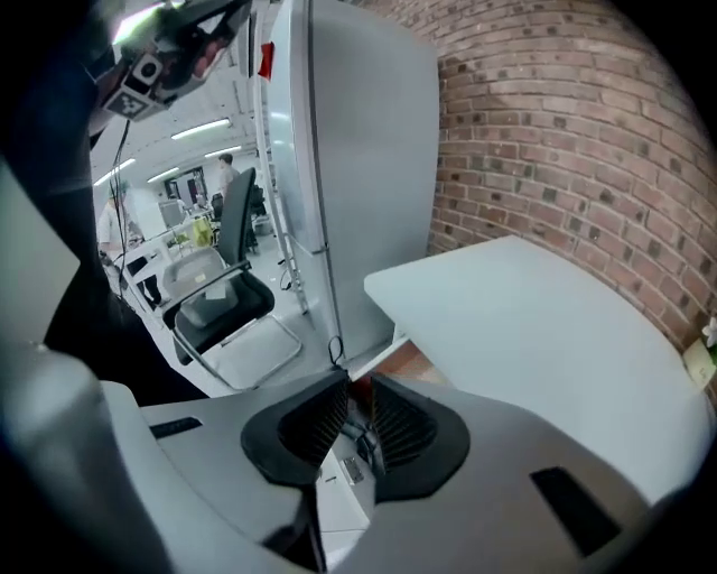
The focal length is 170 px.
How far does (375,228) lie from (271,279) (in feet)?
4.316

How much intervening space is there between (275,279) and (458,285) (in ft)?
5.184

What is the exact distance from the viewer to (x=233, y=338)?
913 mm

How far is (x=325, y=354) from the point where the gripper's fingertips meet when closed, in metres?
0.854

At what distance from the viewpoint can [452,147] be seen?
1.620 ft

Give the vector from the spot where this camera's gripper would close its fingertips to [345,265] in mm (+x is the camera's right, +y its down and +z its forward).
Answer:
(-36, -118, 438)

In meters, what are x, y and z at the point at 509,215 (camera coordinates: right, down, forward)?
(0.489, -0.226, 0.422)

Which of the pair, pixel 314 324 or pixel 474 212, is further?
pixel 314 324

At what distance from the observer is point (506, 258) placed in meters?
0.298

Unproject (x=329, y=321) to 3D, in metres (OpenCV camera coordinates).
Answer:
(-0.111, 0.138, 0.636)

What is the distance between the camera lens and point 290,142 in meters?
0.331

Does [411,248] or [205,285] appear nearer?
[205,285]

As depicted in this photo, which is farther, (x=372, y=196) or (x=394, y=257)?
(x=394, y=257)

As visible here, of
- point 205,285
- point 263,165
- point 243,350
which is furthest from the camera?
point 243,350

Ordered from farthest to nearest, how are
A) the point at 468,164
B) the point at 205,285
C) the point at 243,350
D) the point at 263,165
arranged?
the point at 243,350
the point at 263,165
the point at 468,164
the point at 205,285

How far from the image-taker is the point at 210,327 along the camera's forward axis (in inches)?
19.20

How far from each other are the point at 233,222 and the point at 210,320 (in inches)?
14.68

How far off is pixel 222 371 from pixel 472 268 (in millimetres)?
1200

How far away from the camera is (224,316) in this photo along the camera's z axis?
1.729 feet

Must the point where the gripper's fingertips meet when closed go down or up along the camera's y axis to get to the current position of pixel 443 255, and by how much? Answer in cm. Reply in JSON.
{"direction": "up", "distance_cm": 10.9}

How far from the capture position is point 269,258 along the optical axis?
74.00 inches

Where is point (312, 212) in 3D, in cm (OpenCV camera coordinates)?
(-12.1, -18.7, 40.9)

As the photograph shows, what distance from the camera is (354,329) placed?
0.737 metres

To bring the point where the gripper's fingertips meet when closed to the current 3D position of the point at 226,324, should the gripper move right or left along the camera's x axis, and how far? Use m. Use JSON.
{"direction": "left", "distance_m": 0.462}

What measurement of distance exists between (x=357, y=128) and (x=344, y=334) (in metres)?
0.727

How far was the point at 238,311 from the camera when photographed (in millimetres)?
555

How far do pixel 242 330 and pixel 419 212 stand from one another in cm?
119.6
